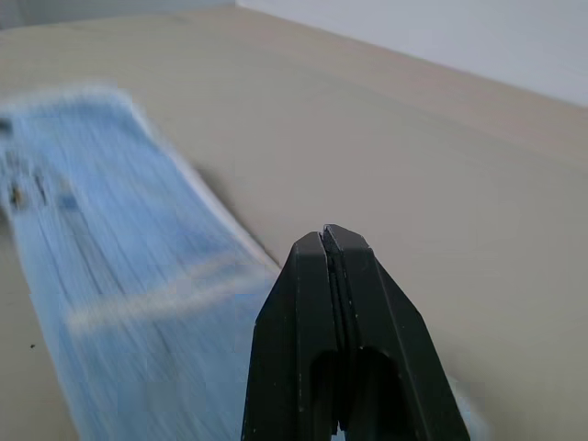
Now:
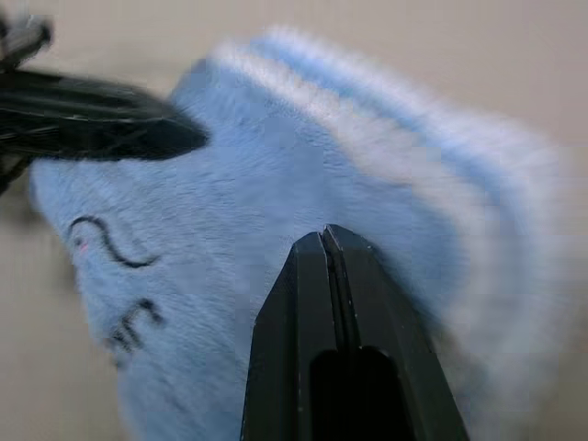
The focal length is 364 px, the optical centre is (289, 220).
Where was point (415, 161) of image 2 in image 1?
hidden
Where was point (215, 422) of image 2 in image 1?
out of view
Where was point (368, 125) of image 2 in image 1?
hidden
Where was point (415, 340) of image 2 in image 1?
on the gripper
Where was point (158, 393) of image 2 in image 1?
out of view
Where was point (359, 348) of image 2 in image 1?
on the gripper
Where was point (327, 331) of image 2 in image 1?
on the gripper
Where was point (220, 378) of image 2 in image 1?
out of view
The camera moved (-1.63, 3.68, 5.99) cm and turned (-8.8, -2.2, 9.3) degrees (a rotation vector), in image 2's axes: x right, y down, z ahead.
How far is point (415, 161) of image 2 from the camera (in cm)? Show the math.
Match in image 1: hidden, so can't triangulate
Estimated depth ~ 9.6 cm
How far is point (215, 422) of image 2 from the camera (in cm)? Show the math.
Match in image 1: out of view, so can't triangulate
Estimated depth ~ 8.4 cm
